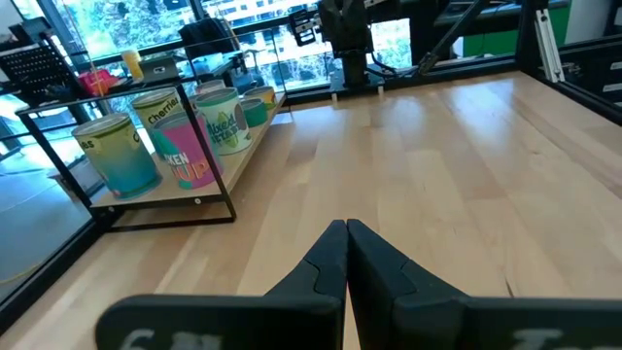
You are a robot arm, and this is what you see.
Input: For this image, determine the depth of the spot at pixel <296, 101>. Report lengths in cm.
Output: Roughly 77.2 centimetres from the viewpoint.
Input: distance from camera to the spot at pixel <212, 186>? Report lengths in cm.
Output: It's about 40.6 centimetres away.
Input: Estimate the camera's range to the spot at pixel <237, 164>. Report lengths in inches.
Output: 17.5 inches or so.
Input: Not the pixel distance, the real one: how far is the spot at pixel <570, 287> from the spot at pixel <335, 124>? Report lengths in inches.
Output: 17.6 inches
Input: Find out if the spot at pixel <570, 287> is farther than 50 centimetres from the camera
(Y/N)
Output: N.
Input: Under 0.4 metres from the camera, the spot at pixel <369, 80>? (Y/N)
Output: N.
